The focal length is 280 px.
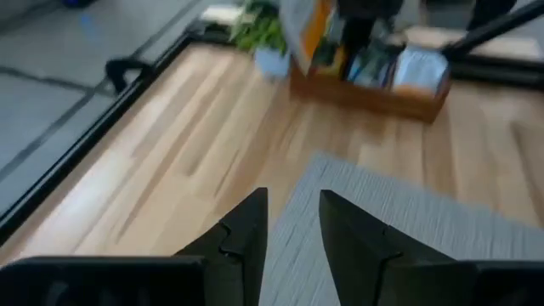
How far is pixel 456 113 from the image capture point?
45.3cm

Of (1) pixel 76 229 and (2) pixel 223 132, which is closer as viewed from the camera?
(1) pixel 76 229

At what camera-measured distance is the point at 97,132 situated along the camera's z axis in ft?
1.456

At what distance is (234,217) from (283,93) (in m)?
0.444

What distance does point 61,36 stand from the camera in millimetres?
2532

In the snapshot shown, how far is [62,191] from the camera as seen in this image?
388 millimetres

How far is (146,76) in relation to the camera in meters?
0.529

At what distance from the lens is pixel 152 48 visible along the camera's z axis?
2.333 metres

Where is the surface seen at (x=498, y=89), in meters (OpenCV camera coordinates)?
(0.401, -0.116, 0.485)

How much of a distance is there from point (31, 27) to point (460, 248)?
147.06 inches

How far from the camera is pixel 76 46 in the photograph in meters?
2.411

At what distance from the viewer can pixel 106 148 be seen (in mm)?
436

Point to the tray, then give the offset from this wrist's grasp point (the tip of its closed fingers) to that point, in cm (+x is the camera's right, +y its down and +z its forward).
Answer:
[373,93], offset (14.9, -11.8, 32.7)

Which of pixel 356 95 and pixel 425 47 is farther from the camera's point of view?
pixel 425 47

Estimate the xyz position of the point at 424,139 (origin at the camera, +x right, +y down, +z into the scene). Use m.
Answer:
(0.232, -0.023, 0.420)

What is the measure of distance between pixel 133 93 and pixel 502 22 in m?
0.625

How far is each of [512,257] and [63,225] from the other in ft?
1.790

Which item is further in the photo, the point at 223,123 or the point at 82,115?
the point at 82,115
